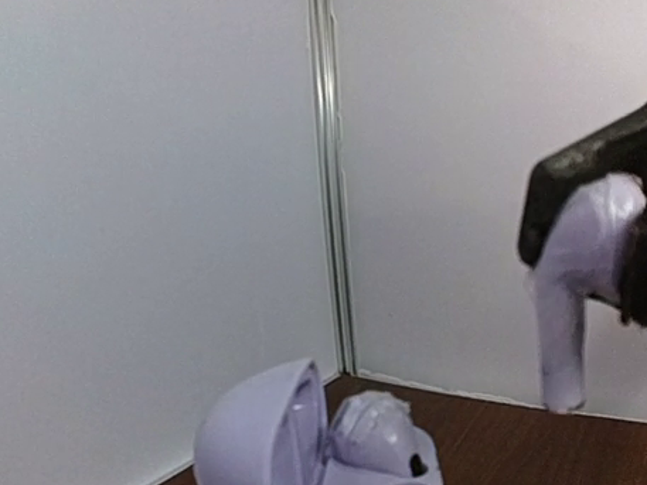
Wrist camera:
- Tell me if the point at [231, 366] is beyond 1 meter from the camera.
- No
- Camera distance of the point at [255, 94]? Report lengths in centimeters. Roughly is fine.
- 78 centimeters
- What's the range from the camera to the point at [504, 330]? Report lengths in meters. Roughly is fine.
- 0.75 meters
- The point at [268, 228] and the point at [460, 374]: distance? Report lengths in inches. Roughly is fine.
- 17 inches
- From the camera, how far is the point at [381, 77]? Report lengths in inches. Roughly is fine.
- 33 inches
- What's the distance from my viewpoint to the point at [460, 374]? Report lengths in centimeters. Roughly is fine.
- 81 centimeters
